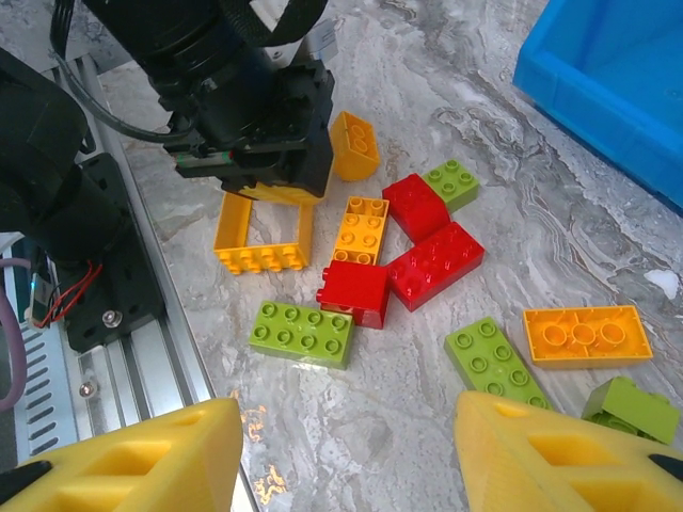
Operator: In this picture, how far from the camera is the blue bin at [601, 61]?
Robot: approximately 373 mm
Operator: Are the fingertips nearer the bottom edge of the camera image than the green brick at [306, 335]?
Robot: yes
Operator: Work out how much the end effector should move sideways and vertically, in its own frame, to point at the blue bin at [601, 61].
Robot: right 234 mm, up 73 mm
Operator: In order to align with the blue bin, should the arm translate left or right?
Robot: right
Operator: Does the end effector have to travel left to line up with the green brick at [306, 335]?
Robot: yes
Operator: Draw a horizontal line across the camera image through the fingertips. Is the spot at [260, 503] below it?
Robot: yes
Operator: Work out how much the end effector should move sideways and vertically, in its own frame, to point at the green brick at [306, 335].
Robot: left 23 mm, down 85 mm
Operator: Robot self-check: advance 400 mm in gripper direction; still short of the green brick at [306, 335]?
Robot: no
